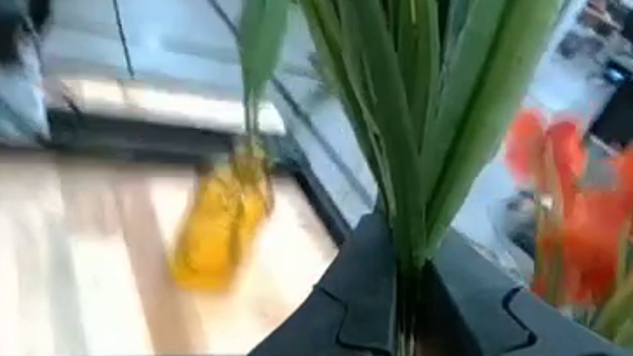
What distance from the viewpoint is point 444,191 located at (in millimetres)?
92

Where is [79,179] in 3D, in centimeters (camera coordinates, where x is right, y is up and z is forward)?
(-22.3, -0.1, 54.1)

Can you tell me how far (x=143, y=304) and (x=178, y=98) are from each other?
0.355 meters

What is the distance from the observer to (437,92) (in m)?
0.092

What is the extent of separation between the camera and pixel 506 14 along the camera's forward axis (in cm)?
8.5

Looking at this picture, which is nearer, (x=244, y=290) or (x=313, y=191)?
(x=244, y=290)

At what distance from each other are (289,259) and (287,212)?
80 millimetres

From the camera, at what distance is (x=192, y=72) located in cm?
294.2

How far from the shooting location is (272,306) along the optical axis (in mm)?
513

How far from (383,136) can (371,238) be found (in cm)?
1.7

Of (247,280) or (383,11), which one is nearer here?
(383,11)

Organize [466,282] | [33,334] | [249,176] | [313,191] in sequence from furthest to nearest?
[313,191], [249,176], [33,334], [466,282]

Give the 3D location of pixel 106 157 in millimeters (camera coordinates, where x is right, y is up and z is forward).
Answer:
(-212, 22, 581)

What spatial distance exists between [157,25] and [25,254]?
3049mm

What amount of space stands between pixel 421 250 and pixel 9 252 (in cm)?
43.7

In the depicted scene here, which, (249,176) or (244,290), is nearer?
(249,176)

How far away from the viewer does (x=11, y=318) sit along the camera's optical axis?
39.9 centimetres

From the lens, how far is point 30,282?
1.406 feet

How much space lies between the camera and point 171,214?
1.829 feet

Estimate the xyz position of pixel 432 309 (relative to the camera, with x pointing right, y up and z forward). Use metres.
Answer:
(0.017, -0.019, 0.081)

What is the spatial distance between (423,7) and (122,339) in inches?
15.72

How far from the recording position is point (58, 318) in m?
0.414

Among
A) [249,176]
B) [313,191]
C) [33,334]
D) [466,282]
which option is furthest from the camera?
[313,191]
